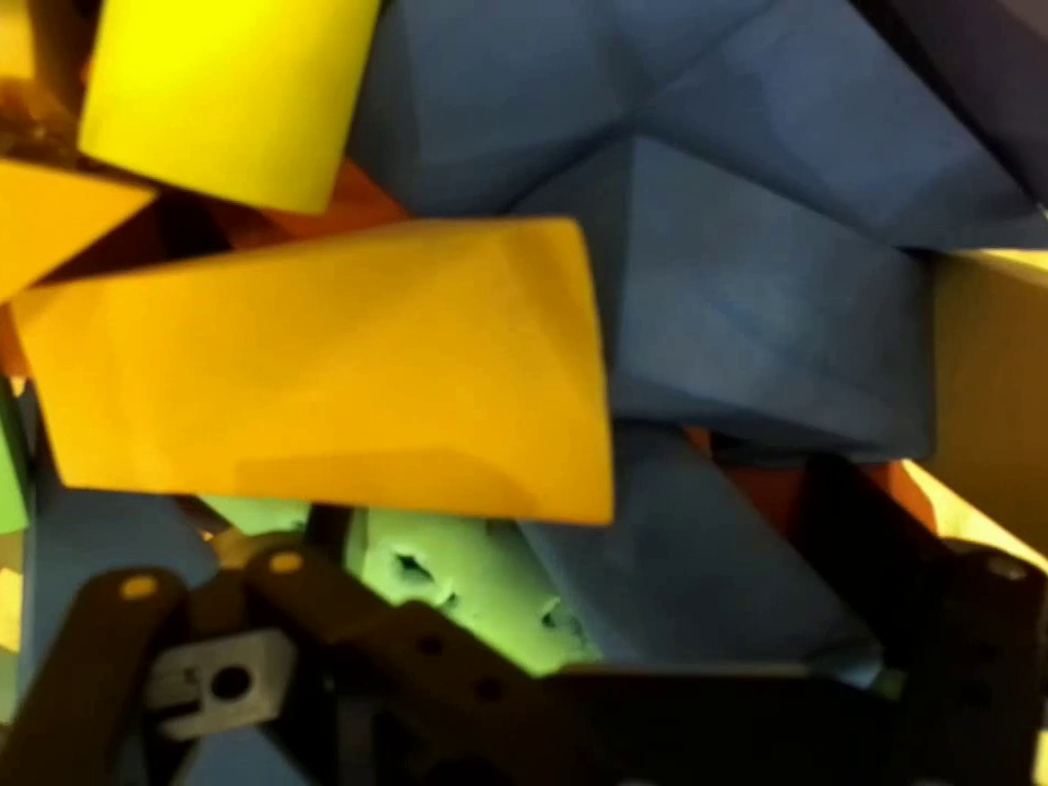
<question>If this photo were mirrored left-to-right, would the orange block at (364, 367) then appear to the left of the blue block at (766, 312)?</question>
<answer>No</answer>
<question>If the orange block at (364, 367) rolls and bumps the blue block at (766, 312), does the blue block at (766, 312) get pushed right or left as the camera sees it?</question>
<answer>Right</answer>
